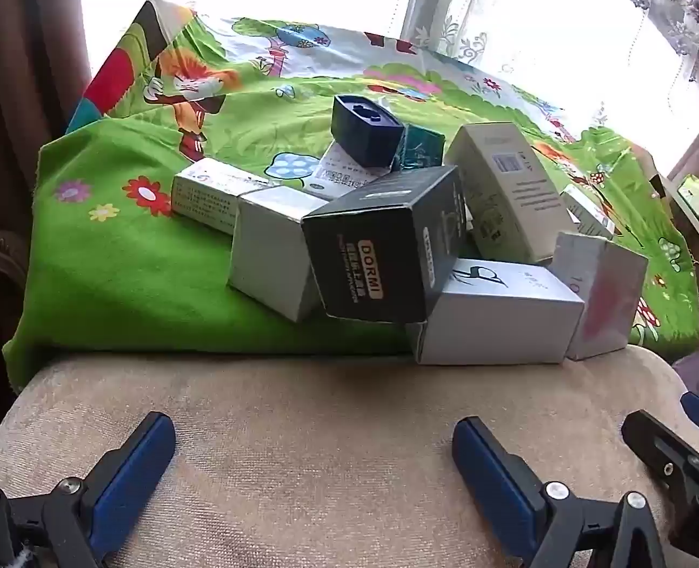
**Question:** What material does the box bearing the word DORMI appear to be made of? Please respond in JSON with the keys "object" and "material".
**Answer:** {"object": "DORMI box", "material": "cardboard"}

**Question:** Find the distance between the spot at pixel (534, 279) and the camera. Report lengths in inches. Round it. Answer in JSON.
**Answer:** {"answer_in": 6}

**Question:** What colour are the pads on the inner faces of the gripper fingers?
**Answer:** The pads on the gripper fingers are dark blue.

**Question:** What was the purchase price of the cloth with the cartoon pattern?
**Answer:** The price of the cloth cannot be determined from the photo.

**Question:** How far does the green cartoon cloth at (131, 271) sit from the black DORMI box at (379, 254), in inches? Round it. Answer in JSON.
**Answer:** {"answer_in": 4}

